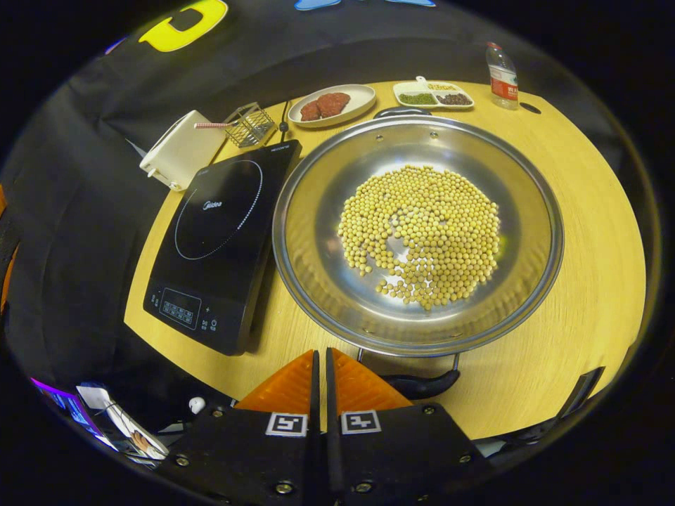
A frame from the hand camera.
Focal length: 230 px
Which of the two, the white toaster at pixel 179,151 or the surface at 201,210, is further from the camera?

Out of the white toaster at pixel 179,151 and the surface at 201,210, the one further from the camera is the white toaster at pixel 179,151.

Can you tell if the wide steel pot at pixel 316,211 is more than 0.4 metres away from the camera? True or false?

false

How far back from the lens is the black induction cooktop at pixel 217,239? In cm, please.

The distance from the camera to the black induction cooktop at pixel 217,239 is 26.7 centimetres.

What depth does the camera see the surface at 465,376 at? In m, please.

Along the camera's viewing axis, the surface at 465,376 is 0.157 metres out.

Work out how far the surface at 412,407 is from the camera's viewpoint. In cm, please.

The surface at 412,407 appears at a camera distance of 6.4 centimetres.

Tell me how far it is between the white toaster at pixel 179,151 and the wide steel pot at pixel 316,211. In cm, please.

The segment joining the white toaster at pixel 179,151 and the wide steel pot at pixel 316,211 has a length of 41.6 centimetres.

